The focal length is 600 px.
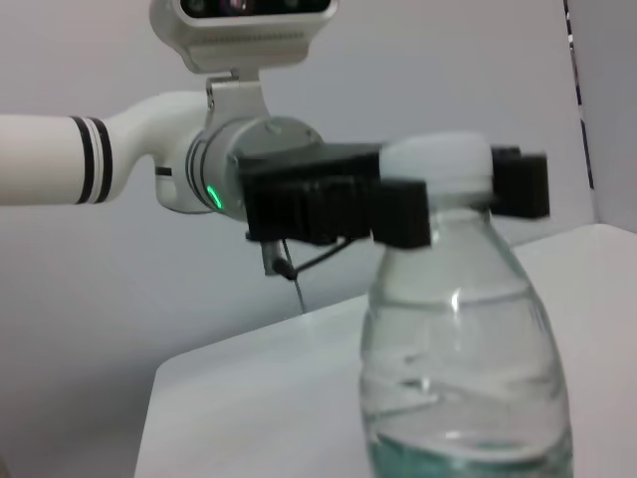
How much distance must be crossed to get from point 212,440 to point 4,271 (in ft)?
1.15

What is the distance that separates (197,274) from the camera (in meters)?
0.75

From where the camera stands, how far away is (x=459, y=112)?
0.75m

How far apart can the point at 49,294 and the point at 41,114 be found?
0.21 metres

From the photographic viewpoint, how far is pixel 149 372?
762mm

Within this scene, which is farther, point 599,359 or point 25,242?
point 25,242

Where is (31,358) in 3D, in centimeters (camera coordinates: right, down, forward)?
(-35.6, 14.2, 73.7)

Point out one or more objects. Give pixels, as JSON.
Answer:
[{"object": "bottle", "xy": [458, 349]}]

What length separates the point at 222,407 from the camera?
0.59 m

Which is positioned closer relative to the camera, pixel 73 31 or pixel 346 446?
pixel 346 446

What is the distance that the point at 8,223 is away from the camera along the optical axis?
69.7 cm

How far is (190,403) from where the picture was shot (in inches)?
24.19

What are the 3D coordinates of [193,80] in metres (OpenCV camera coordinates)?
(-0.151, -0.185, 0.696)

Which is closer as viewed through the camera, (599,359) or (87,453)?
(599,359)

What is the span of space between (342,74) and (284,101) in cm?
7.7

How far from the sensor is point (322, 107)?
0.72m

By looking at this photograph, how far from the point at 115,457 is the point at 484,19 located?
2.342 ft

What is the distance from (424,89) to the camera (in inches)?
28.89
